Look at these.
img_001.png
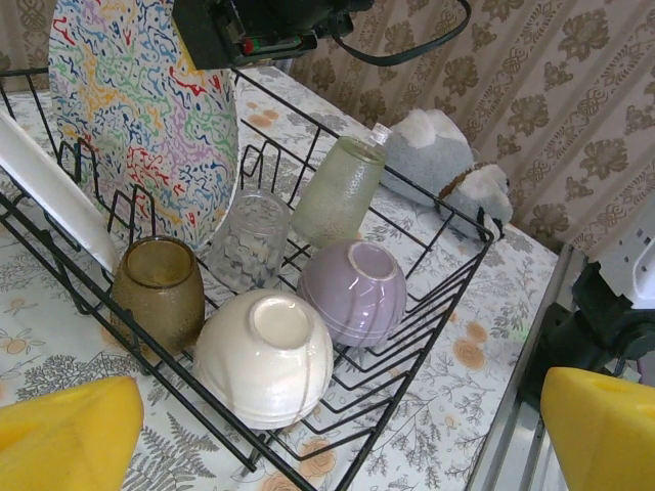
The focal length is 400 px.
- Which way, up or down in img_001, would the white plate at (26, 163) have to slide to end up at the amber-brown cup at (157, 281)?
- down
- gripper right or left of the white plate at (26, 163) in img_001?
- right
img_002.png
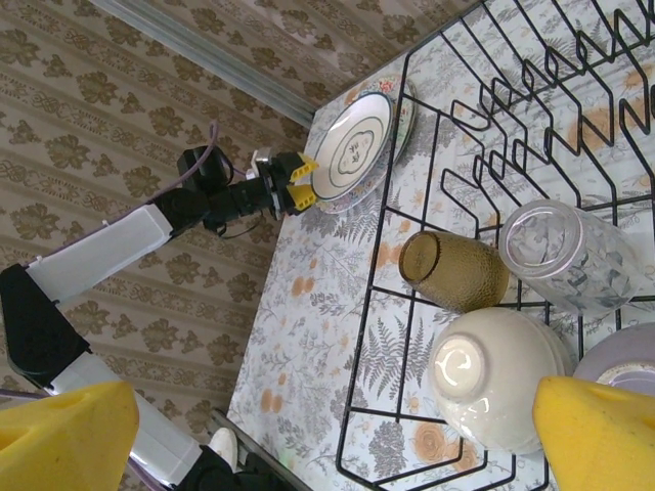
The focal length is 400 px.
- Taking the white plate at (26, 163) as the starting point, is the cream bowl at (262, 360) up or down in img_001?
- down
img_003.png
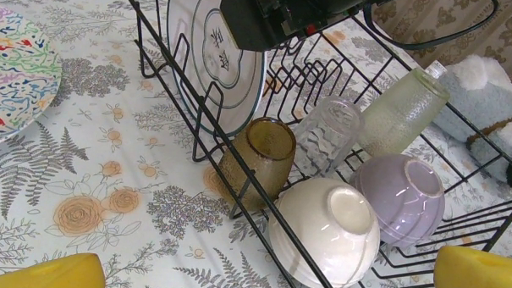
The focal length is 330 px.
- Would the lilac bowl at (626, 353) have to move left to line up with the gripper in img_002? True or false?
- true
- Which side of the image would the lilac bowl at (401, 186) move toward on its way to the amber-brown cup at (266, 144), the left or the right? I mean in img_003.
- left
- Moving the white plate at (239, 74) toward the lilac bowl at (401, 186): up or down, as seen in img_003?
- down
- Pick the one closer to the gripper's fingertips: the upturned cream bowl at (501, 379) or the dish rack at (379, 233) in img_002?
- the upturned cream bowl
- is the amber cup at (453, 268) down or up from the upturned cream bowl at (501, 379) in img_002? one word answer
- up
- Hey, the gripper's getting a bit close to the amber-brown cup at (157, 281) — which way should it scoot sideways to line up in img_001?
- left
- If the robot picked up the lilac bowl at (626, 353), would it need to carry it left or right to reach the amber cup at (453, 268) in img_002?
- left
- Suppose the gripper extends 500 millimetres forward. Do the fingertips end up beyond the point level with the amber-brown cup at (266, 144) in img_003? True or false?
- true
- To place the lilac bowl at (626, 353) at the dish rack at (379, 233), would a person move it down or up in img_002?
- up
